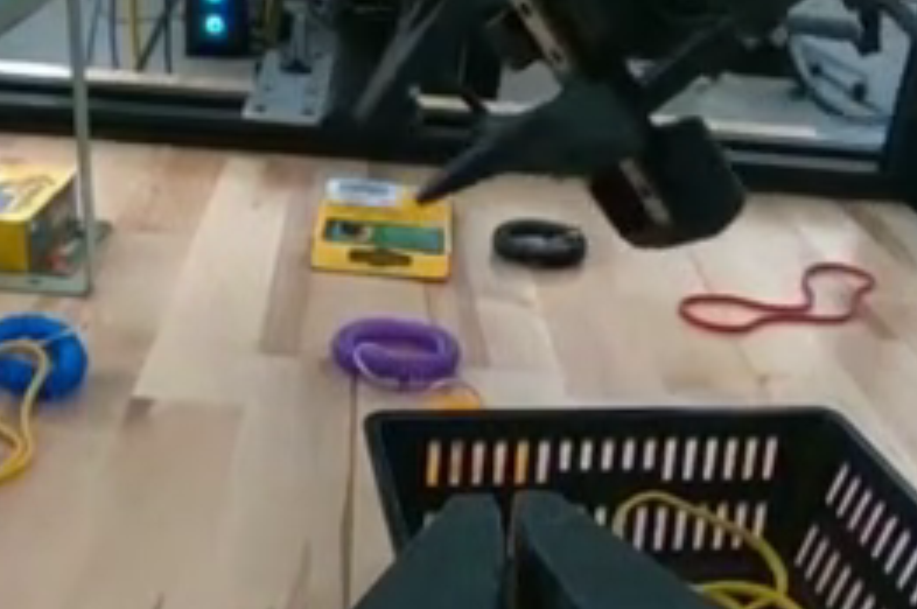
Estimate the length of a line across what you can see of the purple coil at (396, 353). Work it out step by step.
Real size: about 5.4 cm
Edges: (334, 353), (460, 353)
Size in pixels = 460 - 334 = 126 px
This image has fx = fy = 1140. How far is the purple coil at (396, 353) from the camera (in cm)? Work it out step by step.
Depth = focal length * real size / size in pixels = 1140 * 5.4 / 126 = 48.9 cm
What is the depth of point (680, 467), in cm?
36.6
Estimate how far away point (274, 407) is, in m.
0.451
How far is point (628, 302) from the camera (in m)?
0.580
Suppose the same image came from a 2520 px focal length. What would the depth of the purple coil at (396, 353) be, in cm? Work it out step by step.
Depth = focal length * real size / size in pixels = 2520 * 5.4 / 126 = 108.0 cm
